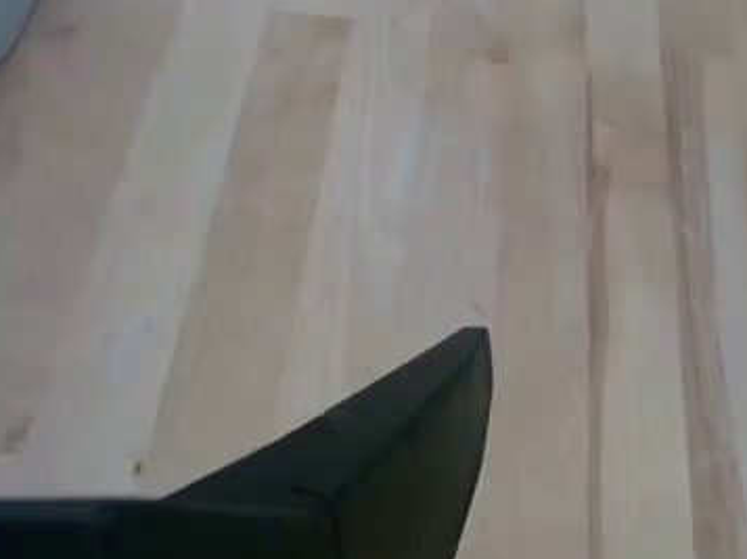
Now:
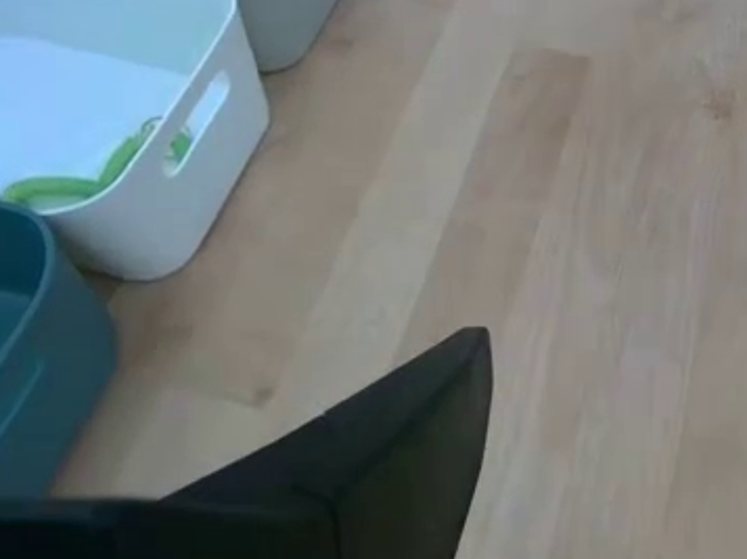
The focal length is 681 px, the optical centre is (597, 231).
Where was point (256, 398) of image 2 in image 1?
[7, 443]
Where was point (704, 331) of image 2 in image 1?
[503, 277]
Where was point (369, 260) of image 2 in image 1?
[127, 267]
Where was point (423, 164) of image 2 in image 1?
[178, 154]
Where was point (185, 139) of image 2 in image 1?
out of view
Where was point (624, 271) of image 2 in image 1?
[415, 231]
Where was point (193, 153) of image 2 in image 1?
out of view
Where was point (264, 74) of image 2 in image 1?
out of view
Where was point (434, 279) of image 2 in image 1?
[206, 274]
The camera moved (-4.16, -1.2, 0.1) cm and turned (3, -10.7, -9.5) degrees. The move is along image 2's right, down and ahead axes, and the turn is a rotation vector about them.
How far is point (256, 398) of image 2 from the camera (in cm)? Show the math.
In image 1: (7, 443)
Lens distortion: too large to triangulate
Depth ~ 30.5 cm
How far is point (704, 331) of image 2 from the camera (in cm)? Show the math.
In image 1: (503, 277)
Lens distortion: small
With the camera's turn undone = (503, 277) rotated by (-3, 10.7, 9.5) degrees = (621, 307)
Shift in x = 621 - 704 = -83 px
Pixels from centre = 621 - 597 = 24 px
Depth = (focal length * move right - pixels from centre * move ahead) / shift = (681 * (-4.16) - 24 * 0.1) / (-83) = (-2832.96 - 2.4) / (-83) = -2835.36 / (-83) = 34.2 cm
